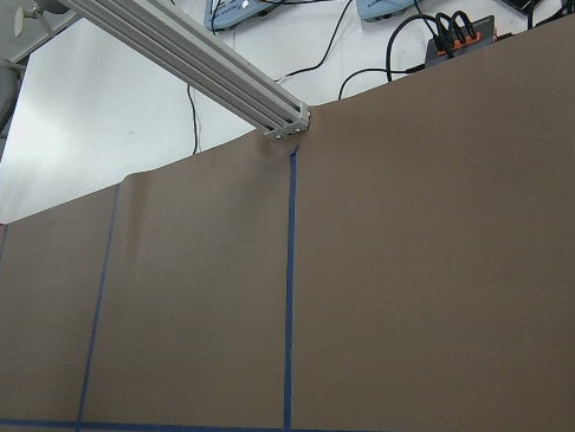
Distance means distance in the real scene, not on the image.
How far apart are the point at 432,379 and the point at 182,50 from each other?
1.370 feet

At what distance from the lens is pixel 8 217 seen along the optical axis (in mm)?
1464

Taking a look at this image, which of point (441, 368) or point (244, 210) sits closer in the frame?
point (441, 368)

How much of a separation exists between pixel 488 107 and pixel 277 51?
50.8cm

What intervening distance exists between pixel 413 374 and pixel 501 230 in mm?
163

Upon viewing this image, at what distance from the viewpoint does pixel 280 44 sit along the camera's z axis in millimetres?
980

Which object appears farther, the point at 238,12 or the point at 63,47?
the point at 63,47

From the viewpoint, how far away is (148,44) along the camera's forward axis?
568 mm

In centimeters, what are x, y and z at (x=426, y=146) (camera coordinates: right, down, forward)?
(15.4, -7.7, 60.0)

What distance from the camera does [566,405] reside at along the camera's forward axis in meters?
0.444

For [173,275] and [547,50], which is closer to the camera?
[547,50]

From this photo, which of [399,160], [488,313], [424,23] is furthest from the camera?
[424,23]

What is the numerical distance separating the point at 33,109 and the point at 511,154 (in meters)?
1.453

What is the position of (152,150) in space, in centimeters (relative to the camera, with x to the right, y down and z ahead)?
(-28.1, -13.5, 113.7)

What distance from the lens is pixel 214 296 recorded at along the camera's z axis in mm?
739

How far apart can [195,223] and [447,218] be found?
0.392 m

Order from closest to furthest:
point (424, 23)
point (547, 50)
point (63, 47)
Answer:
point (547, 50) < point (424, 23) < point (63, 47)

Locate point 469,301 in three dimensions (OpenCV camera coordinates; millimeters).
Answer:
(173, 81, 520)

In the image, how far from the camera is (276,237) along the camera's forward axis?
70.0 cm

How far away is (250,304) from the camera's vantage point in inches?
27.35

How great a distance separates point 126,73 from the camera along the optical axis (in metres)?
1.314

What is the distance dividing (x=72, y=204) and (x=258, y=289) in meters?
0.537

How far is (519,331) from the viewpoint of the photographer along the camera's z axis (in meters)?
0.482
